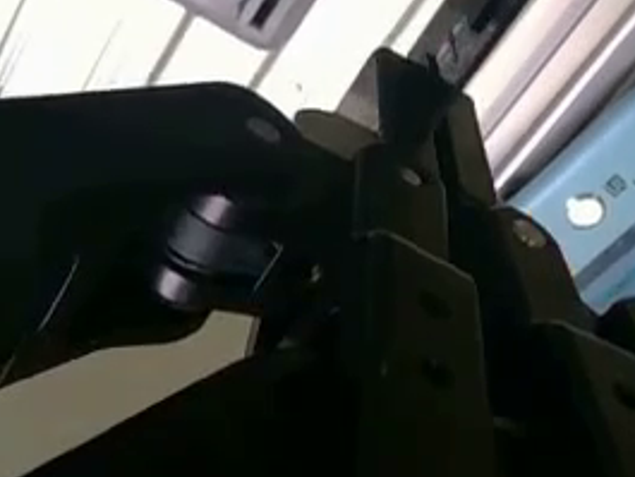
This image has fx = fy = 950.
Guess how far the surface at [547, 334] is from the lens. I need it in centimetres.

Roughly 9.6 cm

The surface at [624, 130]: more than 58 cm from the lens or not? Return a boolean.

False

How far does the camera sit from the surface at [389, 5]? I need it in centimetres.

Roughly 39.8 cm

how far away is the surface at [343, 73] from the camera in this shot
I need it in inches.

Roughly 16.5 in

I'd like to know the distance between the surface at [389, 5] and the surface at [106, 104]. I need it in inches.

Roughly 12.3 in

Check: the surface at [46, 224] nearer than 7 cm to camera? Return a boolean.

False

